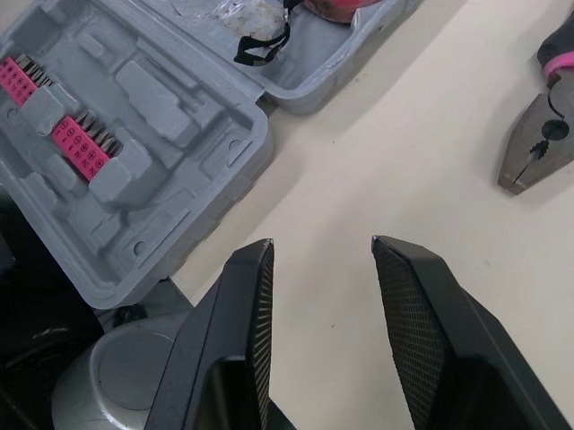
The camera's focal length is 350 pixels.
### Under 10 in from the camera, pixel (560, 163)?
yes

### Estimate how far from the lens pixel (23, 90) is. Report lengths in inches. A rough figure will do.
8 in

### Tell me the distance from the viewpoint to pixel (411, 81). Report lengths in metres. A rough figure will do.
0.17 m

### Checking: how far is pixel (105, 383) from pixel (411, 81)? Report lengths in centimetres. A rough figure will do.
25 cm

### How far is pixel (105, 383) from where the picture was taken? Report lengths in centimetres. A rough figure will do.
22 cm

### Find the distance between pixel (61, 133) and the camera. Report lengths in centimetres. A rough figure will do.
19 cm

